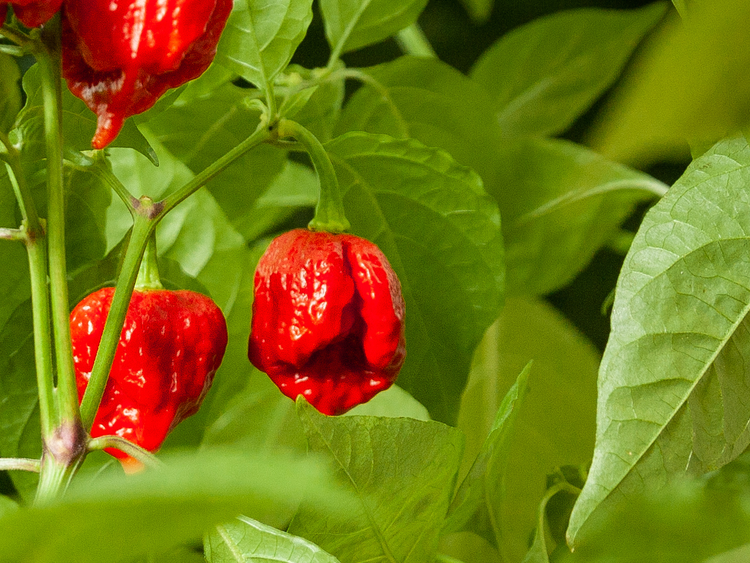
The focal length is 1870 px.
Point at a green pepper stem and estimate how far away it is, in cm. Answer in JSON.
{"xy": [323, 177], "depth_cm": 45.2}
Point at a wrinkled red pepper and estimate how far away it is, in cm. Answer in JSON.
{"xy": [142, 19], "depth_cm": 38.8}
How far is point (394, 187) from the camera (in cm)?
48.6
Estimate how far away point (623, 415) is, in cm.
39.2
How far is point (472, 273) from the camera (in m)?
0.49
